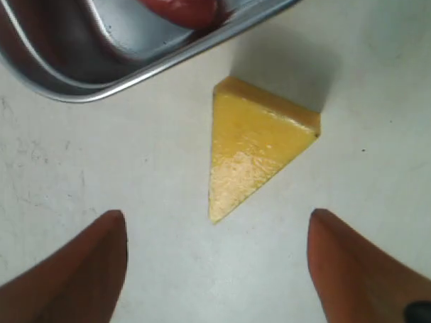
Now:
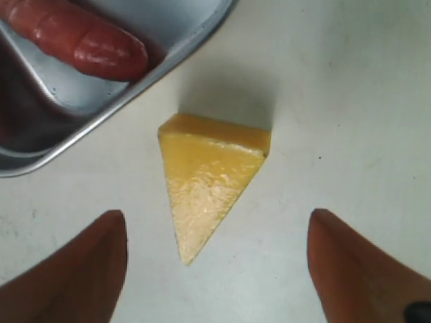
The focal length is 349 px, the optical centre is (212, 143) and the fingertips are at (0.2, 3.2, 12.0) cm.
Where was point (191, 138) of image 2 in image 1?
[246, 103]
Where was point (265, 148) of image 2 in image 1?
[316, 128]
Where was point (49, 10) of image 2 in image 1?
out of view
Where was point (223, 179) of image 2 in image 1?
[268, 150]
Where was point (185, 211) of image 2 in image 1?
[223, 173]
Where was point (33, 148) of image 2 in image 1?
[86, 79]
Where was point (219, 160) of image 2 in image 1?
[268, 130]
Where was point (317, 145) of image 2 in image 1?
[363, 137]
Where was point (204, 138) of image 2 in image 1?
[259, 105]
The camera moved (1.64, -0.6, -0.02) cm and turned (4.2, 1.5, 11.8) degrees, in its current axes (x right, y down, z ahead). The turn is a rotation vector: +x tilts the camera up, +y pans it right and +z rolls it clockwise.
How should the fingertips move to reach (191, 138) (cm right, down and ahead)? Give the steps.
Same point in image 1: (246, 103)
Lens distortion: small
Corrected for the turn = (246, 103) rotated by (-4.2, -1.5, -11.8) degrees = (230, 124)
Parallax in x = 230 - 191 = 39 px
Pixels from centre = 230 - 212 = 18 px
Depth = (focal length * move right - pixels from centre * move ahead) / parallax = (349 * 1.64 - 18 * (-0.02)) / 39 = (572.36 - (-0.36)) / 39 = 572.72 / 39 = 14.7 cm
Right of the camera = (x - centre x) * depth / focal length = (191 - 212) * 14.7 / 349 = -0.9 cm
Down from the camera = (y - centre y) * depth / focal length = (138 - 143) * 14.7 / 349 = -0.2 cm
From the fingertips = (right, down, depth) - fingertips = (-0.9, -0.2, 14.7) - (0.2, 3.2, 12.0) = (-1.1, -3.4, 2.7) cm
If I closed now, would that point be between the fingertips? no
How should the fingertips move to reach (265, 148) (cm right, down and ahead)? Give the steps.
Same point in image 1: (316, 128)
Lens distortion: small
Corrected for the turn = (316, 128) rotated by (-4.2, -1.5, -11.8) degrees = (303, 134)
Parallax in x = 303 - 265 = 38 px
Pixels from centre = 303 - 212 = 91 px
Depth = (focal length * move right - pixels from centre * move ahead) / parallax = (349 * 1.64 - 91 * (-0.02)) / 38 = (572.36 - (-1.82)) / 38 = 574.18 / 38 = 15.1 cm
Right of the camera = (x - centre x) * depth / focal length = (265 - 212) * 15.1 / 349 = 2.3 cm
Down from the camera = (y - centre y) * depth / focal length = (148 - 143) * 15.1 / 349 = 0.2 cm
From the fingertips = (right, down, depth) - fingertips = (2.3, 0.2, 15.1) - (0.2, 3.2, 12.0) = (2.1, -3.0, 3.1) cm
If I closed now, would that point be between the fingertips? no
